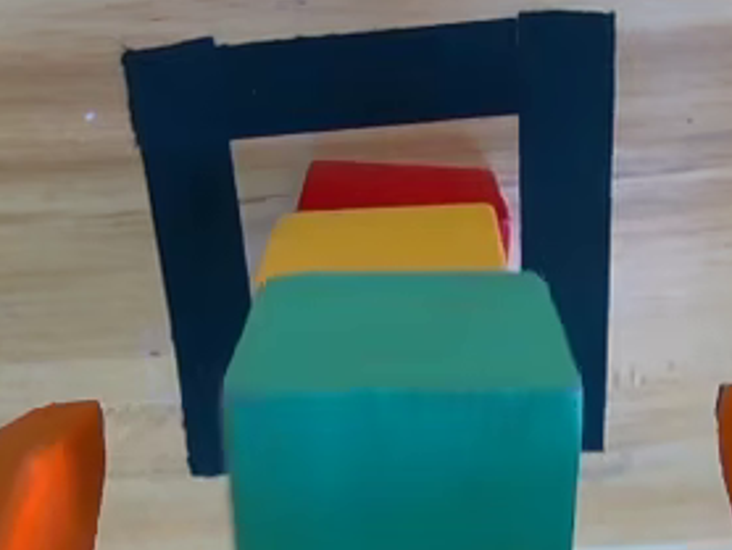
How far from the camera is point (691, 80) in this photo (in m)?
0.222

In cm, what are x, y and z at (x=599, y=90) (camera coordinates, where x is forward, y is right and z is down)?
(22.3, 4.9, -3.8)

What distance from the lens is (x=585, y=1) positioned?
218 millimetres

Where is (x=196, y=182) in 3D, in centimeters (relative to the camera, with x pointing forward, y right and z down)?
(23.1, -3.8, -2.0)

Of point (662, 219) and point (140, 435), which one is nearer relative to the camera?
point (662, 219)

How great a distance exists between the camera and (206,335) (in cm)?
24.3

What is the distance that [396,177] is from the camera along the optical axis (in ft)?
0.737

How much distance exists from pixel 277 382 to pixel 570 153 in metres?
0.130

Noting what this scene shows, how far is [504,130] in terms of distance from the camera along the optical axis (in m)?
0.227

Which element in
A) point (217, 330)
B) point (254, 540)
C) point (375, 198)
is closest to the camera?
point (254, 540)

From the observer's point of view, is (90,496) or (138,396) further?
(138,396)

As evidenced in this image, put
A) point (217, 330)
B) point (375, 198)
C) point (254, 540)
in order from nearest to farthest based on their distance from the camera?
1. point (254, 540)
2. point (375, 198)
3. point (217, 330)

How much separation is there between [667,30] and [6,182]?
14.6 centimetres

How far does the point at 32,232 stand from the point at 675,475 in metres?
0.164

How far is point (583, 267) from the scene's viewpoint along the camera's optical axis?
23.6cm

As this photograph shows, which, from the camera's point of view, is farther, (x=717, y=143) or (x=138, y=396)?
(x=138, y=396)

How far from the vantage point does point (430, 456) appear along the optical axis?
0.369ft

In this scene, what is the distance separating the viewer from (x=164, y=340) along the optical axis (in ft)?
0.800

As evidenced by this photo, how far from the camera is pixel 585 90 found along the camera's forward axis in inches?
8.79

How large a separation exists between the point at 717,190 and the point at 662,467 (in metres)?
0.069

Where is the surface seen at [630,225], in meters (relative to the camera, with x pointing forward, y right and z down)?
(0.233, 0.059, -0.011)

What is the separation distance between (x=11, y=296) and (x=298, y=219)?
0.310ft

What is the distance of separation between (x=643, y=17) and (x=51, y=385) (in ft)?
0.517
